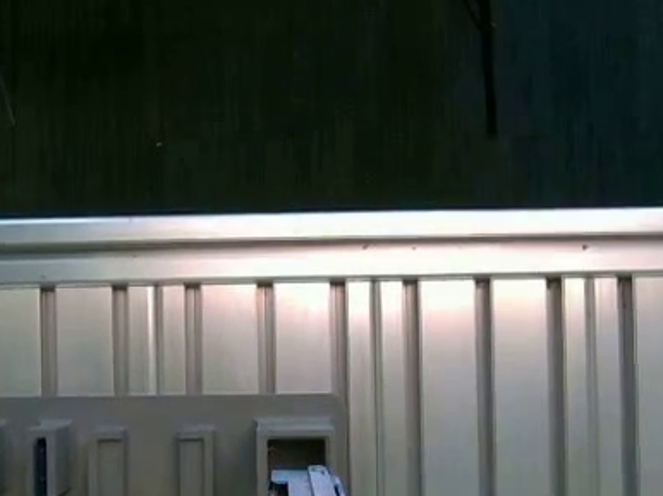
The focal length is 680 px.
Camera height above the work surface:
14.6 inches.
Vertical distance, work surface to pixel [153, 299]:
0.0 inches.
